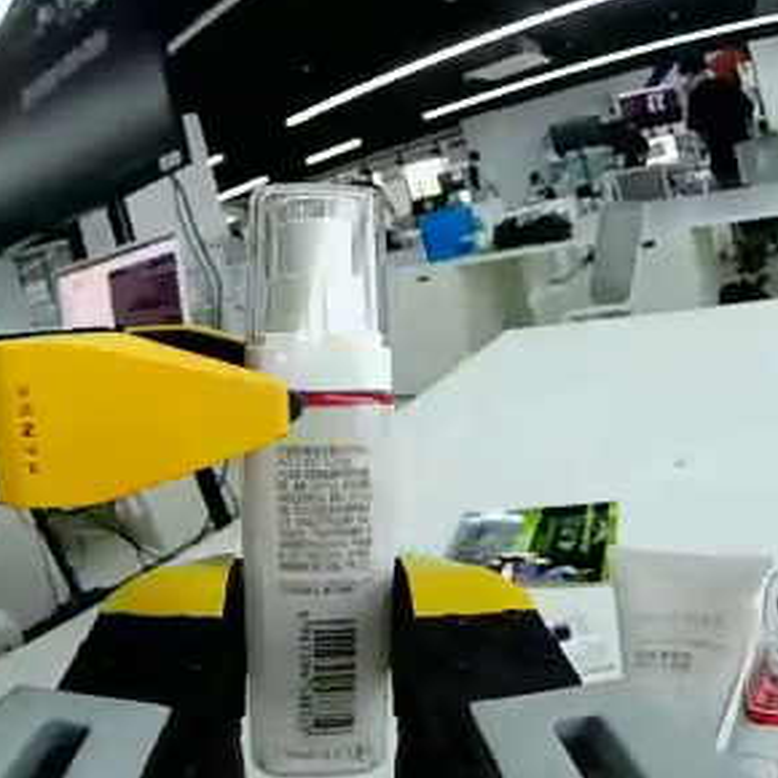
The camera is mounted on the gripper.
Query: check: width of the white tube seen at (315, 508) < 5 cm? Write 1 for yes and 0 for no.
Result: 1
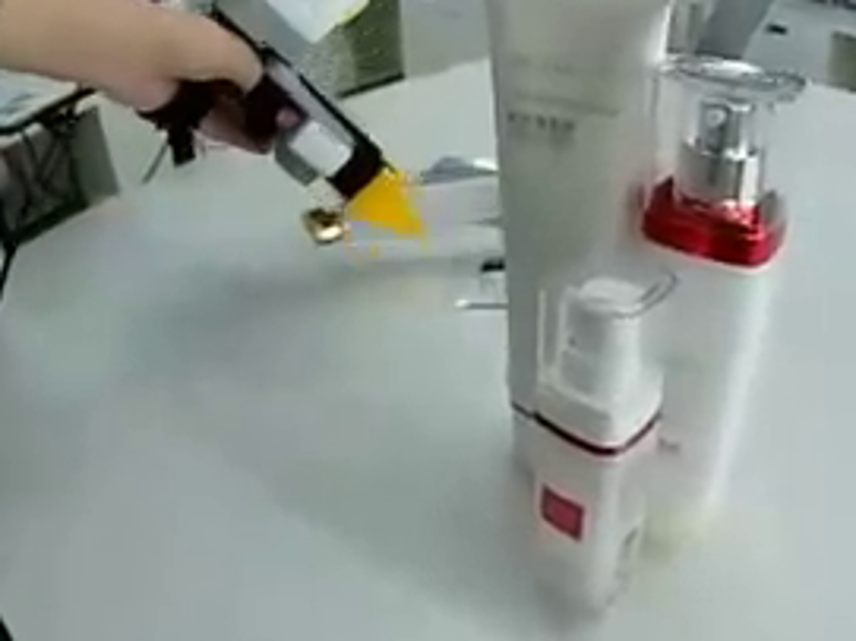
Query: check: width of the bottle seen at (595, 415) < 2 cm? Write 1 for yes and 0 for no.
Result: 0
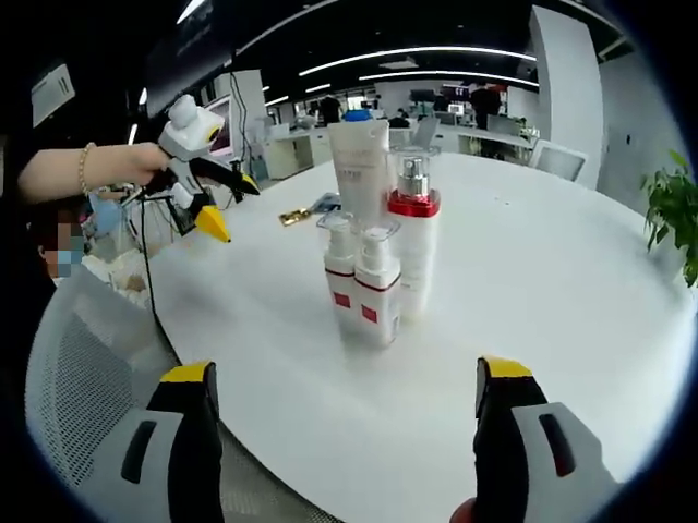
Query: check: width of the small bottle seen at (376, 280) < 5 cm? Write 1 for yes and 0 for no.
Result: 1
